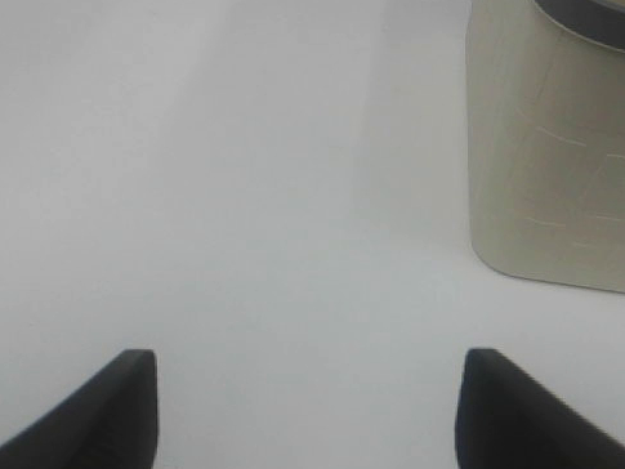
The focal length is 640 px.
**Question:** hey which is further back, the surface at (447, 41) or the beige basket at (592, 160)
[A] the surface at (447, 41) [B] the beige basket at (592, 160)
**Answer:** A

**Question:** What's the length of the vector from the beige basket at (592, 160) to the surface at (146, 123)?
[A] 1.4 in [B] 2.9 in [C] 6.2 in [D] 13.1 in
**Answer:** D

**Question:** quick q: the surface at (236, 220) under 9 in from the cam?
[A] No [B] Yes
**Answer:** A

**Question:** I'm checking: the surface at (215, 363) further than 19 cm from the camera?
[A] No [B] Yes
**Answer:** B

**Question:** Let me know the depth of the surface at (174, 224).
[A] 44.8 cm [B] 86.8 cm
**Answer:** A

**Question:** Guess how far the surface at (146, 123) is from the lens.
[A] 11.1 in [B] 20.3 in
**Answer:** B

